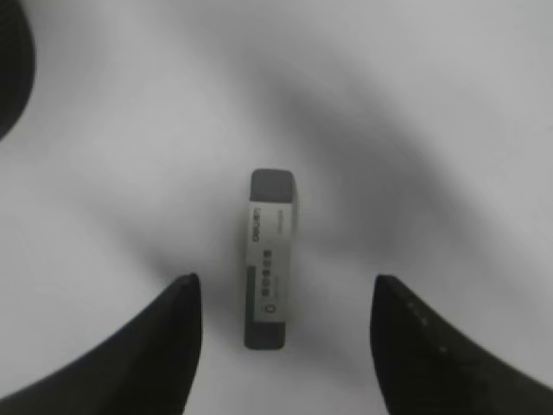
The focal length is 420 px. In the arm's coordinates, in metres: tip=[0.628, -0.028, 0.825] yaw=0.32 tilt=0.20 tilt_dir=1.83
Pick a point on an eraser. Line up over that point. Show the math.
Eraser: pixel (270, 260)
Going straight down, the gripper lands at: (283, 271)
Error right in the image ≈ -0.005 m
Error up in the image ≈ 0.004 m
Image right, in the arm's axes = (cos(yaw), sin(yaw)) = (cos(0.32), sin(0.32)) = (0.949, 0.315)
Image up, in the arm's axes = (-sin(yaw), cos(yaw)) = (-0.315, 0.949)
Move = error right · image right + error up · image up = -0.005 · (0.949, 0.315) + 0.004 · (-0.315, 0.949) = (-0.006, 0.002) m
Goal = tip + move = (0.628, -0.028) + (-0.006, 0.002) = (0.622, -0.026) m
Distance to move = √((-0.006)² + 0.002²) = 0.006 m
Lined up to begin with (within 0.02 m)? 0.006 < 0.02, so yes
